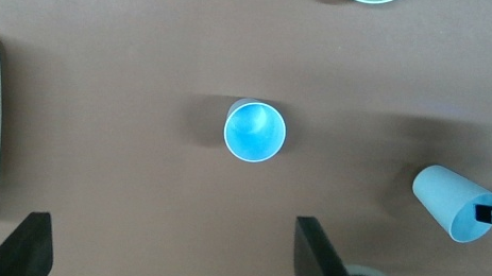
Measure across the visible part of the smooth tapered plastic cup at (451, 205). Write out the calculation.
Actual size ≈ 6.6 cm
Edge pixels: (441, 224), (466, 178)
Apparent size = √((466 − 441)² + (224 − 178)²) = 52 px
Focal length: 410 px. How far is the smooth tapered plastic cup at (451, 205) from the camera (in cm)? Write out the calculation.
Distance from the camera = focal length × actual size / apparent size = 410 × 6.6 / 52 = 52.0 cm
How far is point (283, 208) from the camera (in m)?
0.622
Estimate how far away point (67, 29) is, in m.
0.580
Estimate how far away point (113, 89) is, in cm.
59.4
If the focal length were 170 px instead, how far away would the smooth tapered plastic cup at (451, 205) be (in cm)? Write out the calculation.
Distance from the camera = focal length × actual size / apparent size = 170 × 6.6 / 52 = 21.6 cm
